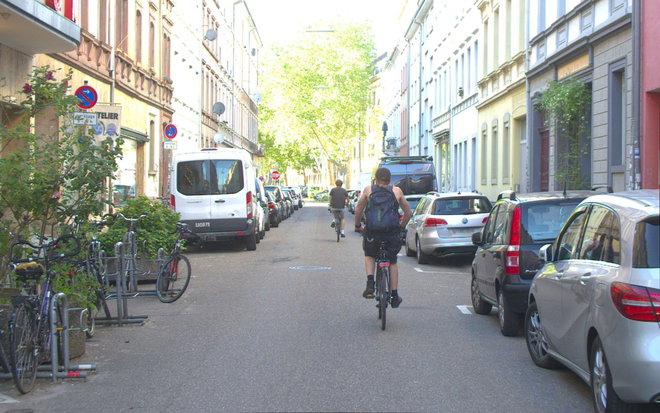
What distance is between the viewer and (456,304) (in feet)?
52.7

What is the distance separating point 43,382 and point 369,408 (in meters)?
2.57

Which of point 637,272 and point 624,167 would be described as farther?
point 624,167

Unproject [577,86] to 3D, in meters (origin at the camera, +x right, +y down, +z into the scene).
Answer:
(5.58, -2.56, 26.35)

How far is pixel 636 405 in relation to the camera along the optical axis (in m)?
7.35

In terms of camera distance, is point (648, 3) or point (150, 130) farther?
point (150, 130)

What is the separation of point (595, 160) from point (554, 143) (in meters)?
5.93

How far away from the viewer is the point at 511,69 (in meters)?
37.9

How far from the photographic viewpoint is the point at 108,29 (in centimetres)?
3179

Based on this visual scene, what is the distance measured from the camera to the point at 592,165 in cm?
2621

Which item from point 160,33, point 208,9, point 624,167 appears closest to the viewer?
point 624,167

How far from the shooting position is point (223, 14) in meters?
63.8

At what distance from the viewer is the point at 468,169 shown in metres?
51.6

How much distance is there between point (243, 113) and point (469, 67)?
3023 cm

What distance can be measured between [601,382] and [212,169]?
67.6ft

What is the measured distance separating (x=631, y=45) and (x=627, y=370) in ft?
54.1

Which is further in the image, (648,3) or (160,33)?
(160,33)

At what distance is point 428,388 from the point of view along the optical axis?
9202 millimetres

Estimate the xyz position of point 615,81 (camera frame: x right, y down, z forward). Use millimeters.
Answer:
(5877, -2446, 24035)

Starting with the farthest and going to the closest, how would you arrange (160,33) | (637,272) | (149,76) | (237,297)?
1. (160,33)
2. (149,76)
3. (237,297)
4. (637,272)

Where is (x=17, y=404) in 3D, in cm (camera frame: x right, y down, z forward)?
(-224, 145, 850)

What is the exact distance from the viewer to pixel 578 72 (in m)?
27.9

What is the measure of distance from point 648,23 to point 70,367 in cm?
1458
